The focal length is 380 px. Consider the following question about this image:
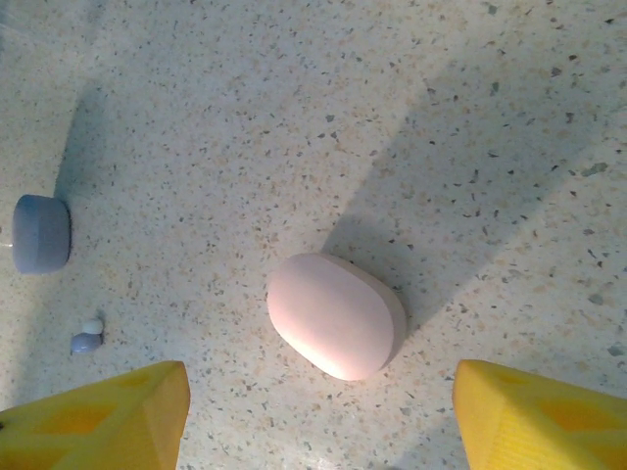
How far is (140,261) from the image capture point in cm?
24.9

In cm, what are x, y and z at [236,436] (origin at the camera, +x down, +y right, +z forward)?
(10.4, -4.1, 20.2)

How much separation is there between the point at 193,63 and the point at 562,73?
19.6 centimetres

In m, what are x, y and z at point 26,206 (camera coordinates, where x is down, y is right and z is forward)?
(-0.024, -0.211, 0.277)

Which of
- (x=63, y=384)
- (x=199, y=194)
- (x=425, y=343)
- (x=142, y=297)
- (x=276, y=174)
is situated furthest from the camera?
(x=63, y=384)

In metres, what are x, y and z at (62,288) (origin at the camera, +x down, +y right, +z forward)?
(0.038, -0.196, 0.294)

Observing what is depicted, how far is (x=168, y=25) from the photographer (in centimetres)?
24.7

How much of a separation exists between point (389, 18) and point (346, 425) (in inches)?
7.25

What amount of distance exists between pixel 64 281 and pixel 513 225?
310 mm

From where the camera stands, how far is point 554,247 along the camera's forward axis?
135 millimetres

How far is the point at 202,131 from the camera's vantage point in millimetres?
226

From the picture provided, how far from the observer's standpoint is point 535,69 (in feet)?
0.46

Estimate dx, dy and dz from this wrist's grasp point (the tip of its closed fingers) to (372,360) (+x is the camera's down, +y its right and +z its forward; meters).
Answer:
(0.010, 0.020, 0.048)

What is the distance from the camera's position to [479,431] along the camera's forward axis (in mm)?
80

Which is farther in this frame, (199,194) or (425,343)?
(199,194)

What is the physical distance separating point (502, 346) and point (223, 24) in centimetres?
22.1

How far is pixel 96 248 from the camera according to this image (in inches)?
10.78

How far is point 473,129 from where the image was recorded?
151mm

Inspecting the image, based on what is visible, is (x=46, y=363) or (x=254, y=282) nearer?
(x=254, y=282)

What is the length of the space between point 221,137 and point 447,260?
0.14 meters

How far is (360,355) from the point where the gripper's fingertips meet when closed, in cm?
5.3

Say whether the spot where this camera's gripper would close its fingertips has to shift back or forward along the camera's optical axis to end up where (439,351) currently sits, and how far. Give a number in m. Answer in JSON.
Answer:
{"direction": "forward", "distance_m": 0.060}

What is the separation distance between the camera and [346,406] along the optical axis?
0.17 meters

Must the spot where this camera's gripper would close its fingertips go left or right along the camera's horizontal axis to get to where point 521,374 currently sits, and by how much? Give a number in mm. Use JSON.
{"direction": "right", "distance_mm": 43}

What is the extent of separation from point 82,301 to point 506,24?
0.31 m

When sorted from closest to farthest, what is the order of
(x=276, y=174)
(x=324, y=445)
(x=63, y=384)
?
(x=324, y=445) → (x=276, y=174) → (x=63, y=384)

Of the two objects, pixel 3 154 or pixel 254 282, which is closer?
pixel 254 282
